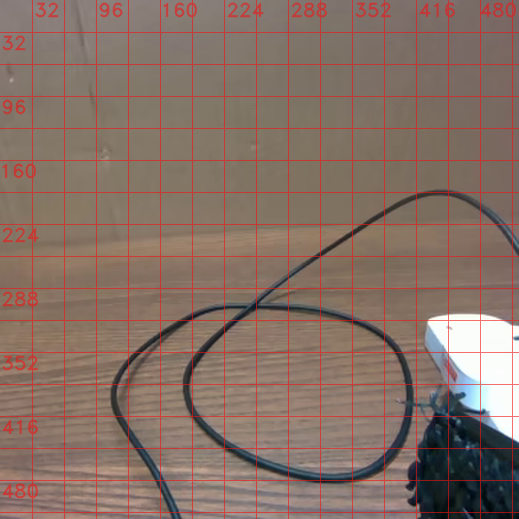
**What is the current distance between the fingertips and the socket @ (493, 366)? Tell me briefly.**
The Euclidean distance from the gripper fingertips to the socket @ (493, 366) is 263 mm.

